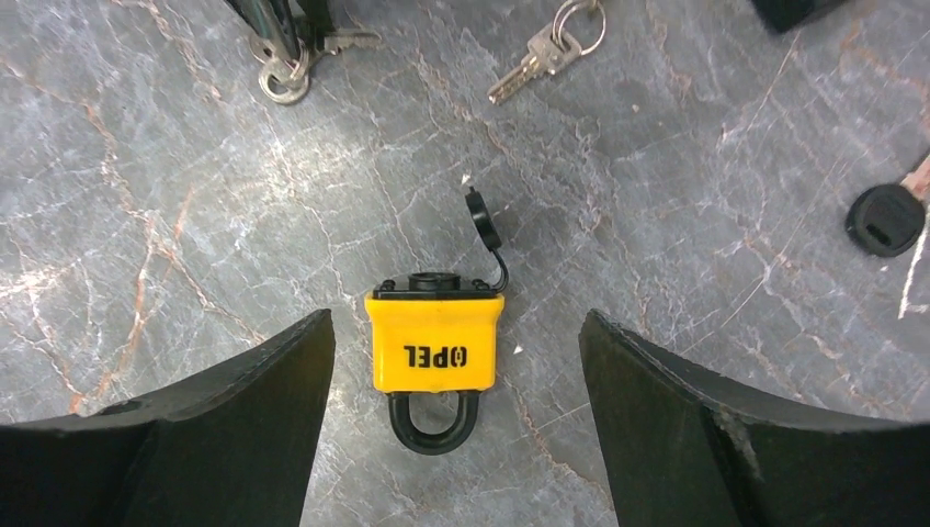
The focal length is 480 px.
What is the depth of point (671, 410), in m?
0.084
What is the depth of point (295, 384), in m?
0.113
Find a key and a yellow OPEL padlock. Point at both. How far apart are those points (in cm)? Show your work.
Key: pixel (547, 59), depth: about 18.9 cm
Yellow OPEL padlock: pixel (434, 313), depth: about 16.4 cm
Offset across the image: about 10.8 cm
Depth offset = 18.9 - 16.4 = 2.5 cm
Total distance = sqrt(offset across the image^2 + depth offset^2) = sqrt(10.8^2 + 2.5^2) = 11.1 cm
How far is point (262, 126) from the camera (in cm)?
19.3
